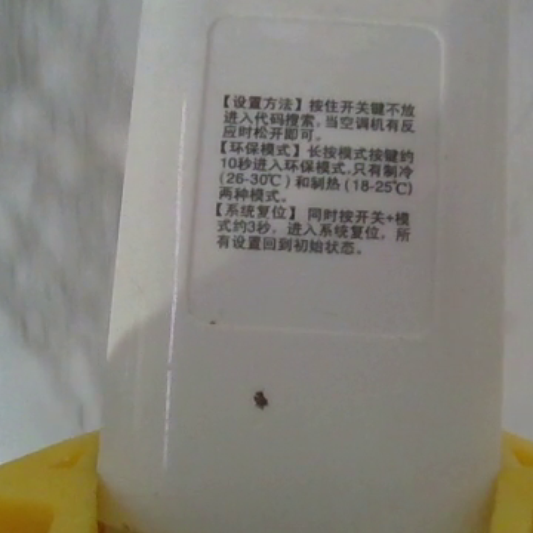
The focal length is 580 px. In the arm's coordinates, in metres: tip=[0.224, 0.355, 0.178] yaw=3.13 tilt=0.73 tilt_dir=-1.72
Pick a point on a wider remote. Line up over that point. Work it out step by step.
Wider remote: at (307, 255)
Going straight down, the gripper lands at: (287, 469)
Error right in the picture ≈ -0.001 m
Error up in the picture ≈ 0.028 m
Picture right, in the arm's axes = (cos(yaw), sin(yaw)) = (cos(3.13), sin(3.13)) = (-1.000, 0.012)
Picture up, in the arm's axes = (-sin(yaw), cos(yaw)) = (-0.012, -1.000)
Move = error right * picture right + error up * picture up = -0.001 * (-1.000, 0.012) + 0.028 * (-0.012, -1.000) = (0.001, -0.028) m
Goal = tip + move = (0.224, 0.355) + (0.001, -0.028) = (0.225, 0.327) m
Length of the move = sqrt(0.001^2 + (-0.028)^2) = 0.028 m
Lined up before moving (within 0.02 m)? 0.028 >= 0.02, so no
